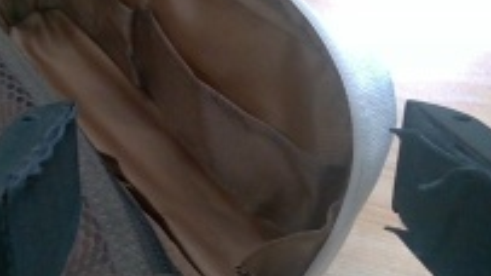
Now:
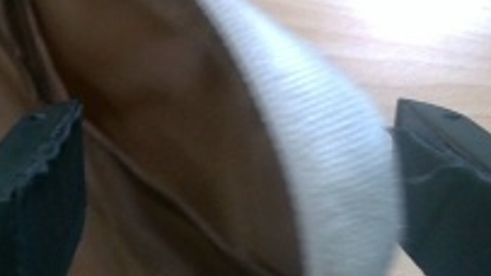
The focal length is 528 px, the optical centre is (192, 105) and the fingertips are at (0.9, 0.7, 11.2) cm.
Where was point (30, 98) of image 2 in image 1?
[129, 86]
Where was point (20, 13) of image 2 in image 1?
[141, 24]
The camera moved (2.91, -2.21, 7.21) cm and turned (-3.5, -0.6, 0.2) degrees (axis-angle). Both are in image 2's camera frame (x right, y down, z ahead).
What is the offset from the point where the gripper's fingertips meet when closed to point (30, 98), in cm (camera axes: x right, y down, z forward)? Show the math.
Same point in image 1: (129, 86)
Lens distortion: small
With the camera's turn undone = (129, 86) rotated by (3.5, 0.6, -0.2) degrees = (134, 54)
Disparity in x = 134 − 30 = 104 px
Pixels from centre = 134 − 192 = -58 px
Depth = (focal length × move right − pixels from centre × move ahead) / disparity = (528 × 2.91 − (-58) × 7.21) / 104 = (1536.48 − (-418.18)) / 104 = 1954.66 / 104 = 18.8 cm
Right of the camera = (x − centre x) × depth / focal length = (30 − 192) × 18.8 / 528 = -5.8 cm
Down from the camera = (y − centre y) × depth / focal length = (98 − 105) × 18.8 / 528 = -0.2 cm
Offset = (right, down, depth) − fingertips = (-5.8, -0.2, 18.8) − (0.9, 0.7, 11.2) = (-6.7, -0.9, 7.6) cm
Between the fingers? no
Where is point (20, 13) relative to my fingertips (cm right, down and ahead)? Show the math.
Same point in image 1: (141, 24)
Lens distortion: small
With the camera's turn undone = (141, 24) rotated by (3.5, 0.6, -0.2) degrees = (146, -9)
Disparity in x = 146 − 20 = 126 px
Pixels from centre = 146 − 192 = -46 px
Depth = (focal length × move right − pixels from centre × move ahead) / disparity = (528 × 2.91 − (-46) × 7.21) / 126 = (1536.48 − (-331.66)) / 126 = 1868.14 / 126 = 14.8 cm
Right of the camera = (x − centre x) × depth / focal length = (20 − 192) × 14.8 / 528 = -4.8 cm
Down from the camera = (y − centre y) × depth / focal length = (13 − 105) × 14.8 / 528 = -2.6 cm
Offset = (right, down, depth) − fingertips = (-4.8, -2.6, 14.8) − (0.9, 0.7, 11.2) = (-5.7, -3.3, 3.6) cm
Between the fingers? no
